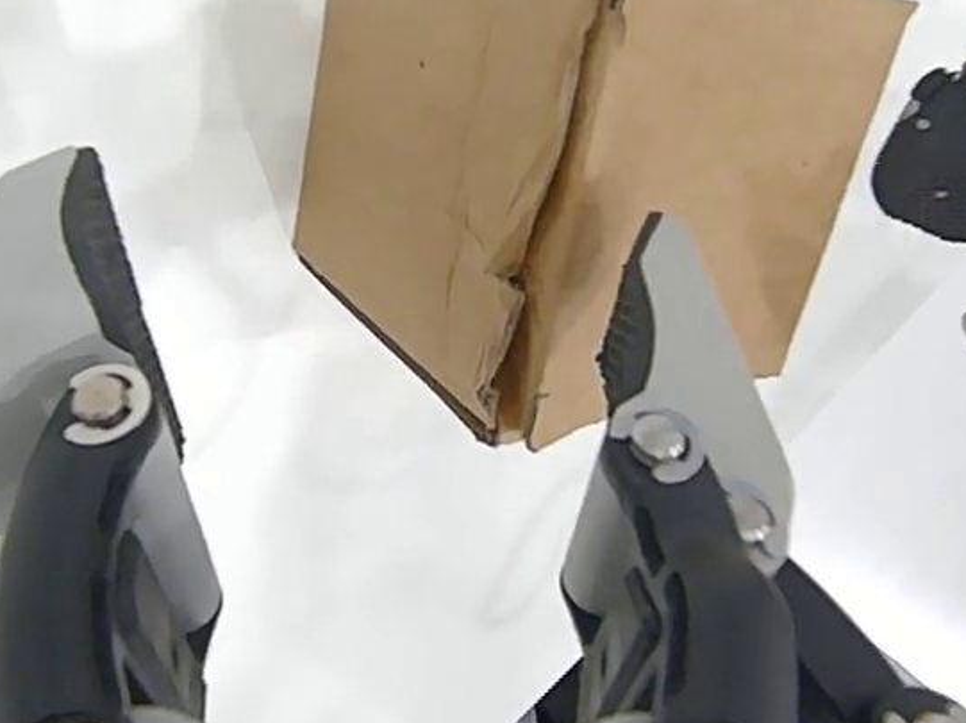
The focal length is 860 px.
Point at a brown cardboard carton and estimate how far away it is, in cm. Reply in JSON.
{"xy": [516, 86], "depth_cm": 12.8}
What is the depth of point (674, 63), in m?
0.12
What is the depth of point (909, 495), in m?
2.50
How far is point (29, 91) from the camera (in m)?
0.16
